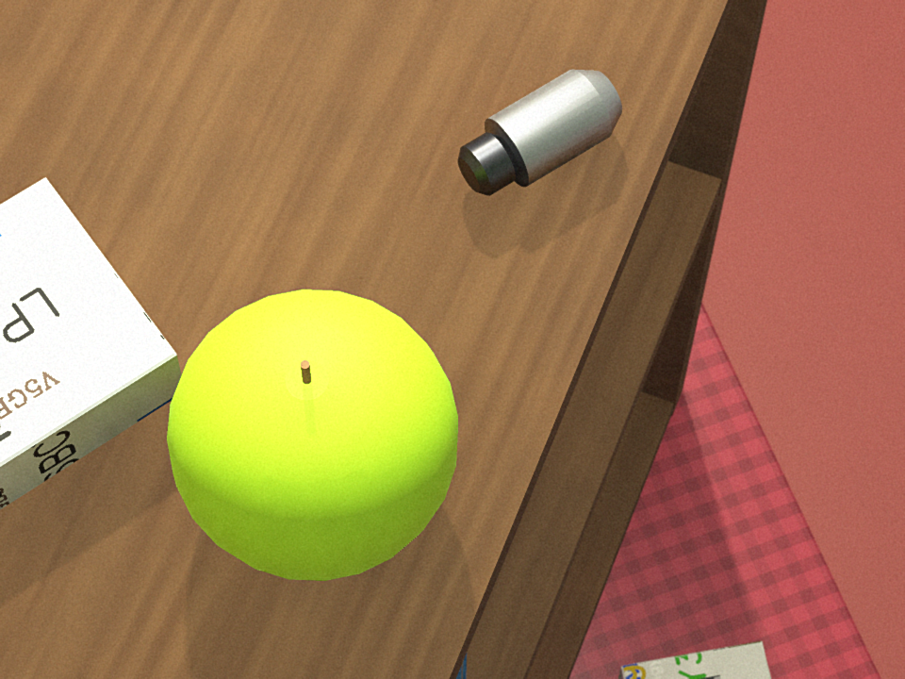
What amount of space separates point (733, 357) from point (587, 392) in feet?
3.362

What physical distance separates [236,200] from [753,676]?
0.457 meters

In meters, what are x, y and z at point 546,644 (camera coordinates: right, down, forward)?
(0.045, 0.147, 1.189)

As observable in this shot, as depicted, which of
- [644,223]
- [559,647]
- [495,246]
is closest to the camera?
[495,246]

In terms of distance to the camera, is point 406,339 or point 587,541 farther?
point 587,541

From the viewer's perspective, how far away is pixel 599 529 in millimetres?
1215

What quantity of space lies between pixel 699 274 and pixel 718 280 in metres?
0.923

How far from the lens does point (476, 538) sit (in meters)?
0.714

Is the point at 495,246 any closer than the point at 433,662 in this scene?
No

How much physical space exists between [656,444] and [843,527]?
739 millimetres

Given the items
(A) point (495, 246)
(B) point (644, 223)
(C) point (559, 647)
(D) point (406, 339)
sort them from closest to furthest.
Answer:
(D) point (406, 339) → (A) point (495, 246) → (B) point (644, 223) → (C) point (559, 647)

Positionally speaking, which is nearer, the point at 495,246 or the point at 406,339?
the point at 406,339

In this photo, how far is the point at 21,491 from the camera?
71.6 centimetres

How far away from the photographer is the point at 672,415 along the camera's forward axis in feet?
4.127

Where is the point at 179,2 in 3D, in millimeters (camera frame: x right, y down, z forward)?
(-88, -108, 791)

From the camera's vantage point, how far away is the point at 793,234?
2048mm

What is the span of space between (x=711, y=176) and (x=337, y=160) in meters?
0.302

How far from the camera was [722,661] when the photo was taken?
44.18 inches

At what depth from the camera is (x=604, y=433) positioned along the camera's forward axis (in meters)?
0.982

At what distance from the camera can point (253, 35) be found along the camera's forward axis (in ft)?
2.579

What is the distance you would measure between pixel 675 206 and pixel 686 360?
7.94 inches

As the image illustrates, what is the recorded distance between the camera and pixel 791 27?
6.998 ft

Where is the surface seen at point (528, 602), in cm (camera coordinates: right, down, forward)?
(2.9, 10.2, 95.2)
